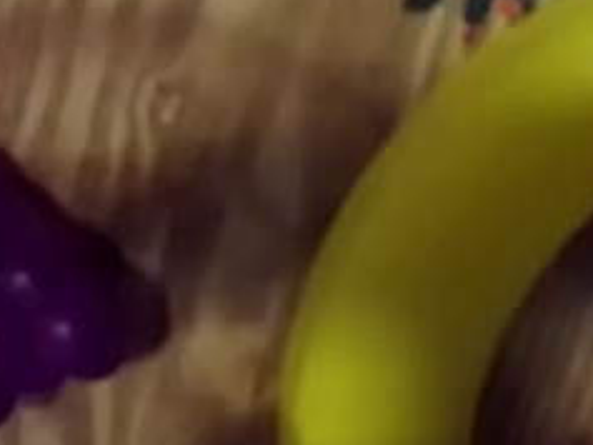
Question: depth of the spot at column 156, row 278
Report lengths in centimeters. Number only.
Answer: 21.0

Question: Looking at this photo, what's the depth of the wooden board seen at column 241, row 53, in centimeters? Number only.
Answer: 19.8

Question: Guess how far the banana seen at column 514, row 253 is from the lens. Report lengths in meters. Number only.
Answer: 0.159

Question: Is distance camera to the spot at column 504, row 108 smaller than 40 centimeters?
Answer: yep

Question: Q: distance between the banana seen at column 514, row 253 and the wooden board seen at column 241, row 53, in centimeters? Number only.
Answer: 7.4

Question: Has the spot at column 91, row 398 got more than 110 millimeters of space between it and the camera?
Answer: yep

